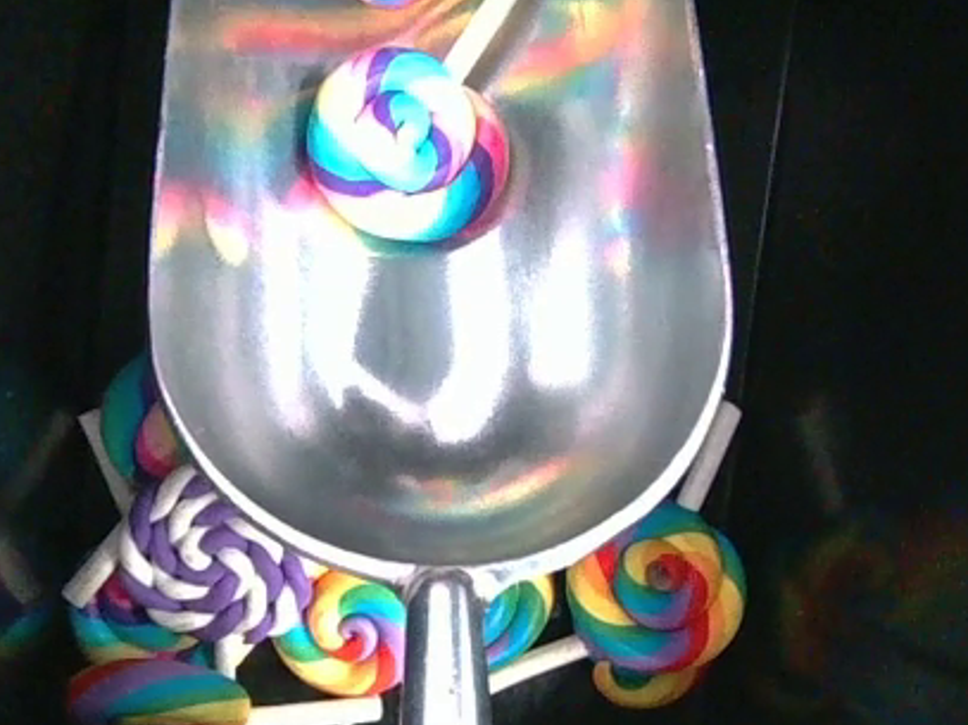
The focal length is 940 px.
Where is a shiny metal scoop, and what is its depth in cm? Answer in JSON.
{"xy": [445, 419], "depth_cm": 10.0}
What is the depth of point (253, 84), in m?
0.105
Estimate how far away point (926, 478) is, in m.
0.106
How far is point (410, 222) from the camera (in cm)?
10.4
